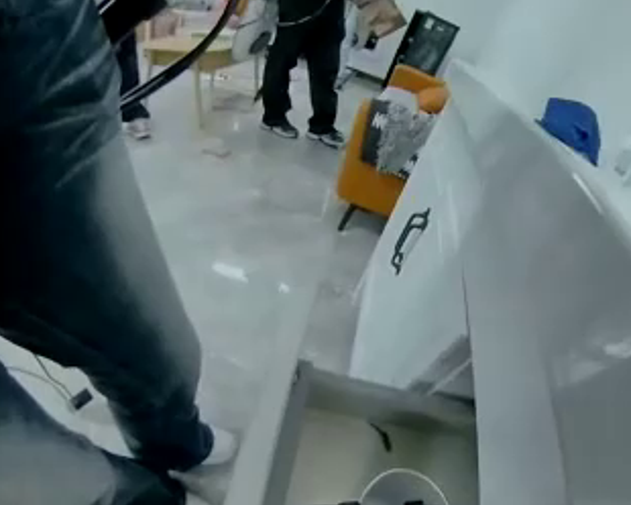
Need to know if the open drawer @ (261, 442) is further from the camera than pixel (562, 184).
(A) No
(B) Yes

B

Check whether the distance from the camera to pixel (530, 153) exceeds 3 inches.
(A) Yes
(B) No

A

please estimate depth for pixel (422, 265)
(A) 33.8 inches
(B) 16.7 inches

B

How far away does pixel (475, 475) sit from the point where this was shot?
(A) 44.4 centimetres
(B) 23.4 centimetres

B

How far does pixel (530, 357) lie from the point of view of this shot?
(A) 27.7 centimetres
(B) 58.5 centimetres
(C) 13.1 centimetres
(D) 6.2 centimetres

C

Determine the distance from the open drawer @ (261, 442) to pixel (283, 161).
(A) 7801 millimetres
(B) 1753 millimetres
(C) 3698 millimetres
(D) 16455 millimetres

B

